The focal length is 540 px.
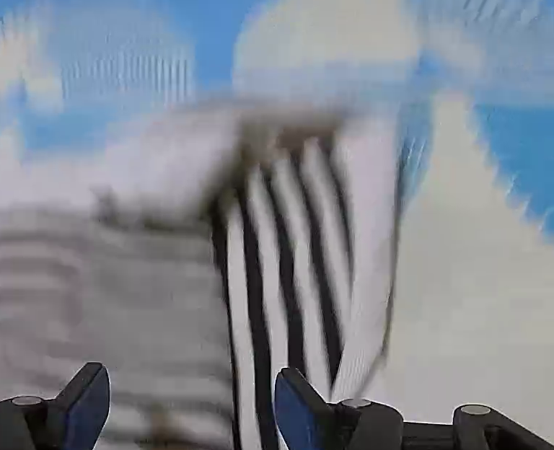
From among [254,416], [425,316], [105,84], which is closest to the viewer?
[254,416]

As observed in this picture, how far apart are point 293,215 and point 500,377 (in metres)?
0.12

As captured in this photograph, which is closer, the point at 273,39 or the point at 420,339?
the point at 420,339

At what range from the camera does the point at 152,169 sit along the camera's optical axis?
243 millimetres

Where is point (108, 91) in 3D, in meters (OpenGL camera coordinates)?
(-0.116, 0.095, -0.359)

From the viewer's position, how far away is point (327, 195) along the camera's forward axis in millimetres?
256

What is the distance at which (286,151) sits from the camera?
0.27 meters

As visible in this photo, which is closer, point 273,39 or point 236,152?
point 236,152

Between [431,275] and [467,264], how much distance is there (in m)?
0.02

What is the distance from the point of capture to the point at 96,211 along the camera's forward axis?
0.25 m

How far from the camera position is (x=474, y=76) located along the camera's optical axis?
33.0 cm

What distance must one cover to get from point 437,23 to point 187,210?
0.24 meters

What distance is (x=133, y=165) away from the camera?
0.25 metres

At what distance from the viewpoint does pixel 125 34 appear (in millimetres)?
396

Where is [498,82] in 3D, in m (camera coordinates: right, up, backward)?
(0.147, 0.093, -0.326)

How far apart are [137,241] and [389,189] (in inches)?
5.01

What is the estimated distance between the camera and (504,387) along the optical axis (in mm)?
221

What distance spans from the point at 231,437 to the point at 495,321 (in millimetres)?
133

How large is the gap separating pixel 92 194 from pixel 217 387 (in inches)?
4.53

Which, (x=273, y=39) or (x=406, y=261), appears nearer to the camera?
(x=406, y=261)

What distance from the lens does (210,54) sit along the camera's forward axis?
367 mm

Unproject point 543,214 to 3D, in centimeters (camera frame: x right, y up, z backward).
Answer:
(14.6, 0.7, -26.8)

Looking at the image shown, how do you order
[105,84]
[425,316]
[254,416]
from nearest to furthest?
1. [254,416]
2. [425,316]
3. [105,84]
